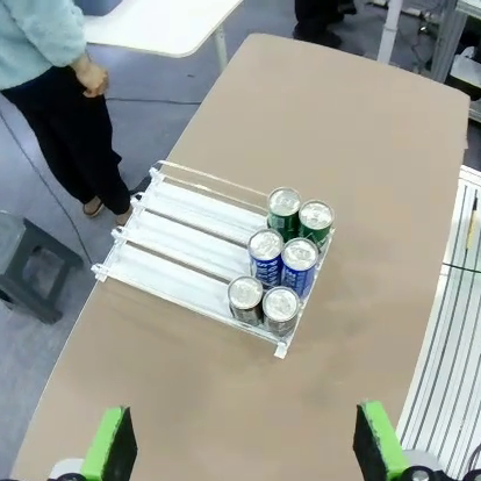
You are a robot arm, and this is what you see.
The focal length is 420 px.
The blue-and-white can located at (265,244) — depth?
Around 0.607 m.
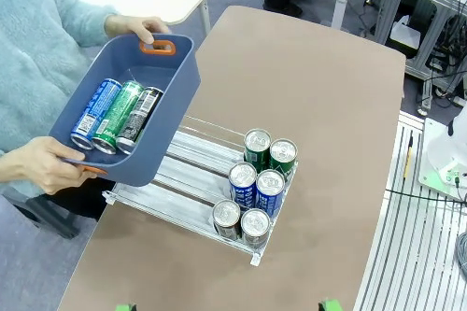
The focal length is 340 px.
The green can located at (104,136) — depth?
Around 0.543 m.
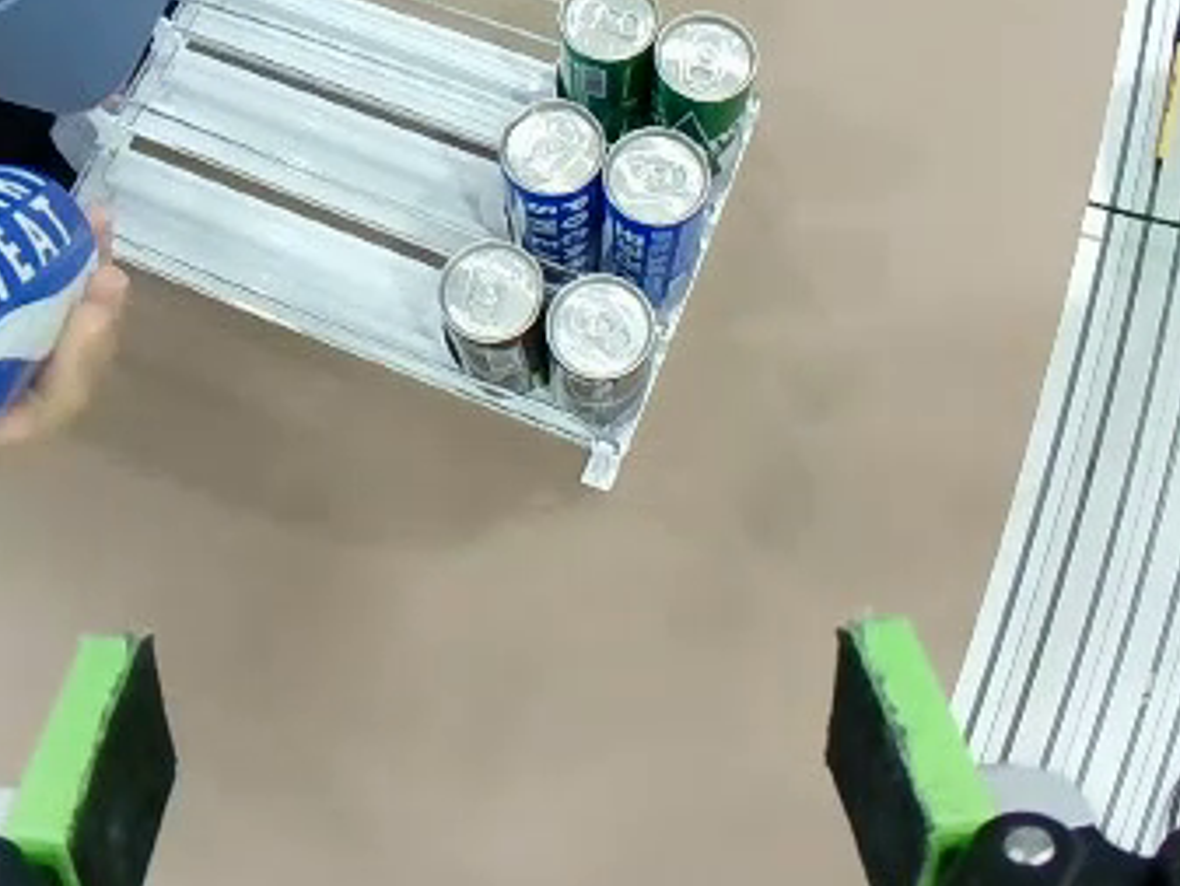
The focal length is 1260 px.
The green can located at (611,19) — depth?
Around 0.629 m.
